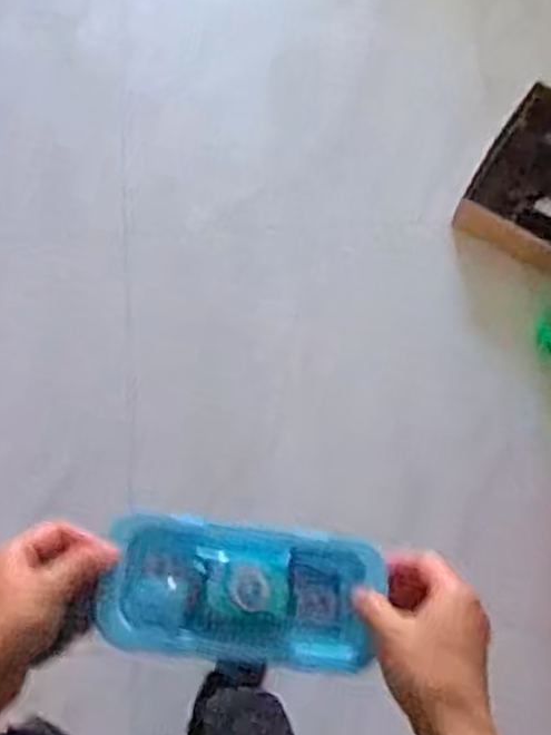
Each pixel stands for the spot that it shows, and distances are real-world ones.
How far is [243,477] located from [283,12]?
104.1cm

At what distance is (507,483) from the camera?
159.9 cm

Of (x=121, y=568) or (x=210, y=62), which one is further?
(x=210, y=62)

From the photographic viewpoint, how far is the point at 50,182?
174.6cm

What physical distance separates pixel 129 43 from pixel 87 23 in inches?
4.15

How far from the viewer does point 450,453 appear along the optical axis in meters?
1.61

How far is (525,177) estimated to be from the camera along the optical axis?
5.690ft

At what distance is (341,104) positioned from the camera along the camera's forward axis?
6.038ft

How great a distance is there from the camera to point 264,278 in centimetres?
176.6

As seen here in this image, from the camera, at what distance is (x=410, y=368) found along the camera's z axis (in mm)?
1695

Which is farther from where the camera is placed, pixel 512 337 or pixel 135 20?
pixel 135 20

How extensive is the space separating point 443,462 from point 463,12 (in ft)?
3.31

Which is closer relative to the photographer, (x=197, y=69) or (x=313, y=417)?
(x=313, y=417)

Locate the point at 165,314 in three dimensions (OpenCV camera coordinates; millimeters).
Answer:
(-223, -106, 1729)

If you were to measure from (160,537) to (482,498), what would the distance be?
1.15m

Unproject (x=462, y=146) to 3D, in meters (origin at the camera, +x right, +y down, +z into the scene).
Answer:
(0.374, -0.443, 1.759)

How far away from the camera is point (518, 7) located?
76.55 inches

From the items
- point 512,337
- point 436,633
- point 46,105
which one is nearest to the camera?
point 436,633

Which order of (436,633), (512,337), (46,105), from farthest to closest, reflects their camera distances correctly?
1. (46,105)
2. (512,337)
3. (436,633)

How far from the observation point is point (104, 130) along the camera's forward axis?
1.83 m

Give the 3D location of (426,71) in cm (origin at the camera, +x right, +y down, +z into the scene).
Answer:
(31.7, -62.1, 184.4)

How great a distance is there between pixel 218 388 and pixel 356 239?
413mm

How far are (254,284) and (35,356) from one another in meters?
0.46
